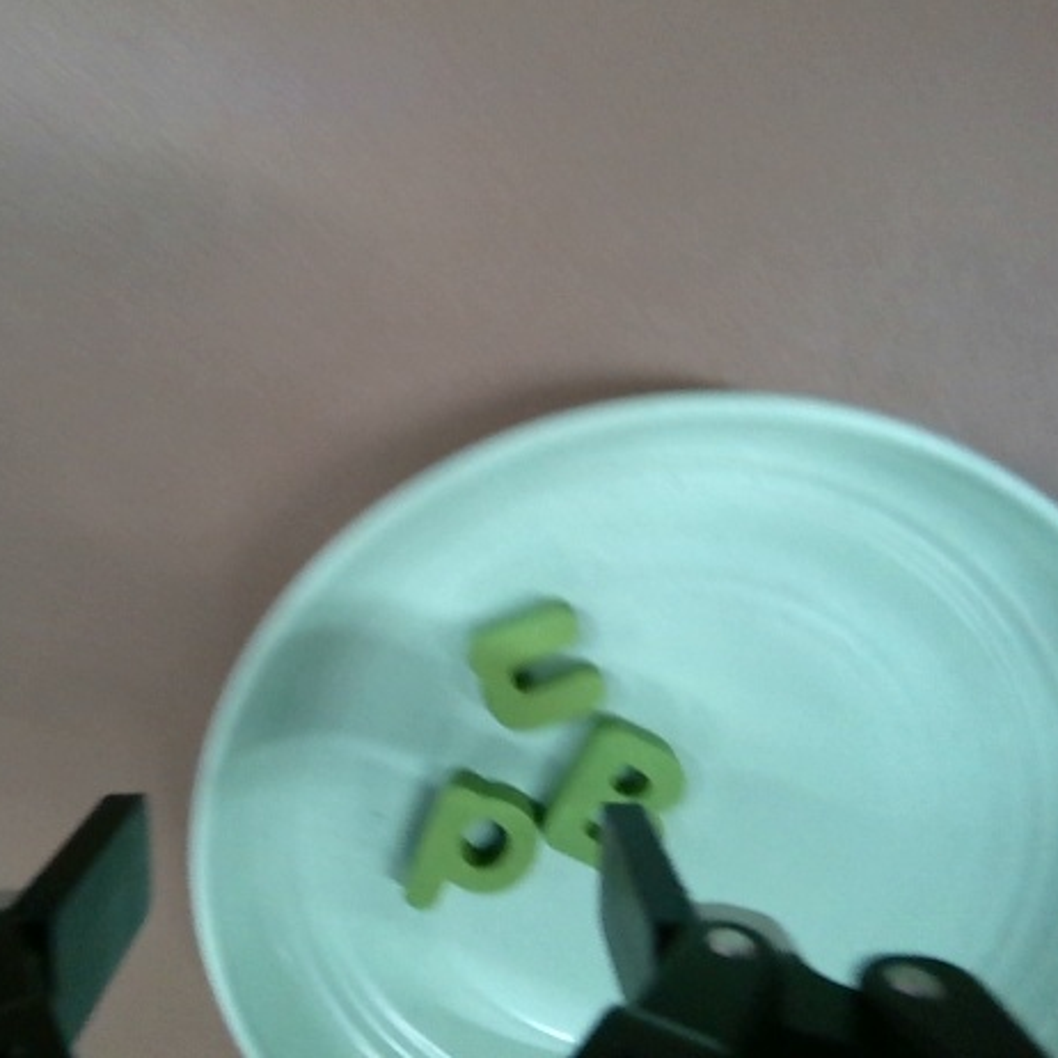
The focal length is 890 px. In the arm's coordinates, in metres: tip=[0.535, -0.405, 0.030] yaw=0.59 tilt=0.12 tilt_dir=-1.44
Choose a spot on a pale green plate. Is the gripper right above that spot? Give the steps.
Pale green plate: at (882, 644)
Spot straight below the gripper: (390, 778)
Gap right in the image ≈ 0.101 m
Gap up in the image ≈ 0.032 m
Image right, in the arm's axes = (cos(yaw), sin(yaw)) = (cos(0.59), sin(0.59)) = (0.831, 0.556)
Image up, in the arm's axes = (-sin(yaw), cos(yaw)) = (-0.556, 0.831)
Move = gap right × image right + gap up × image up = 0.101 × (0.831, 0.556) + 0.032 × (-0.556, 0.831) = (0.066, 0.083) m
Goal = tip + move = (0.535, -0.405) + (0.066, 0.083) = (0.601, -0.322) m
Length of the move = √(0.066² + 0.083²) = 0.106 m
Lined up (within 0.02 m)? 0.106 ≥ 0.02, so no
